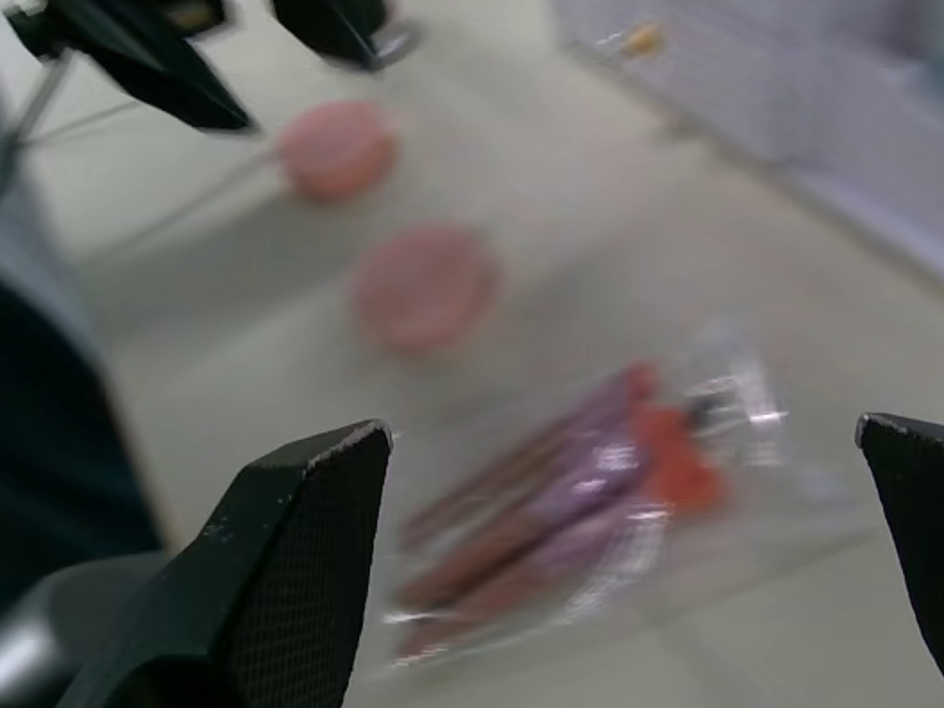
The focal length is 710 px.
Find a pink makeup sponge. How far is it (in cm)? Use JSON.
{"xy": [338, 149], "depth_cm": 33.7}
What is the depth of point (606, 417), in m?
0.234
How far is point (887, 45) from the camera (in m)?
0.242
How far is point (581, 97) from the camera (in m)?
0.344
